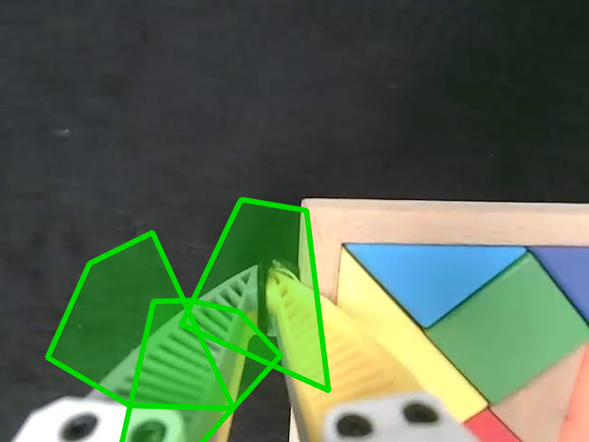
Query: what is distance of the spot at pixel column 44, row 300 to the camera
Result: Around 4.5 in.
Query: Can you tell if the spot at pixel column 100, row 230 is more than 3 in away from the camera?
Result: Yes
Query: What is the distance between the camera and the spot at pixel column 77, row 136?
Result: 3.9 in.
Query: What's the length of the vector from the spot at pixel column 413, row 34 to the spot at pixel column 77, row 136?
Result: Straight line: 3.2 in.
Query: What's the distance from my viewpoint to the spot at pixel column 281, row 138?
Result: Its depth is about 4.0 in.
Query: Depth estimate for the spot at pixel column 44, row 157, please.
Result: 4.0 in, roughly.
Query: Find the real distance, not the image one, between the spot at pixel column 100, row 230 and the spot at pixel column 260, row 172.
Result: About 1.8 in apart.
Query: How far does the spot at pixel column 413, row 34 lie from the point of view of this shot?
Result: 3.8 in from the camera.
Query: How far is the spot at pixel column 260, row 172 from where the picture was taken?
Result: That's 4.1 in.
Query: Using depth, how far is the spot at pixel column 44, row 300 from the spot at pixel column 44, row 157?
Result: About 1.6 in apart.
